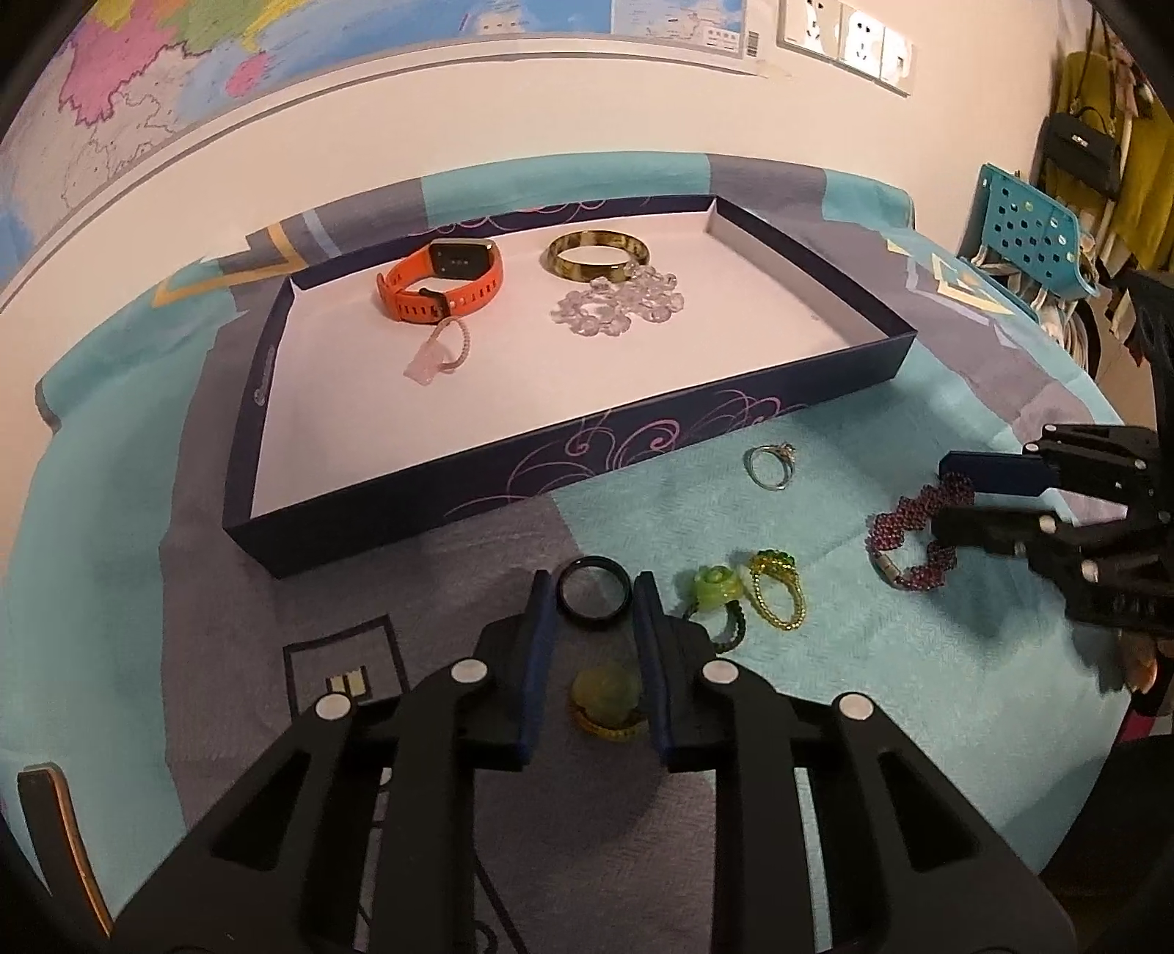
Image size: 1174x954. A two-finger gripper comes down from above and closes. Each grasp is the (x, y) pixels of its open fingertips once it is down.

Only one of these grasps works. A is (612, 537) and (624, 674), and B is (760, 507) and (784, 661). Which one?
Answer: B

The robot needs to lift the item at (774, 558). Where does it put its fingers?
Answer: [[657, 658], [819, 536]]

